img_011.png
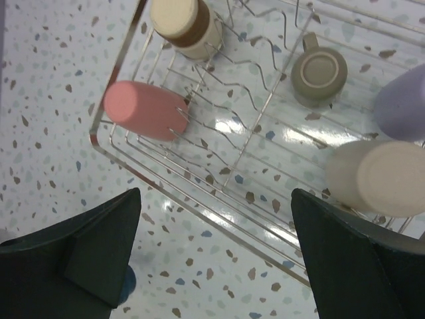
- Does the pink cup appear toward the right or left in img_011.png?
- Left
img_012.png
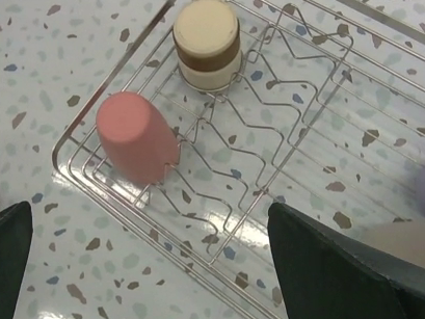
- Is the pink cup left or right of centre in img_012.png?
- Left
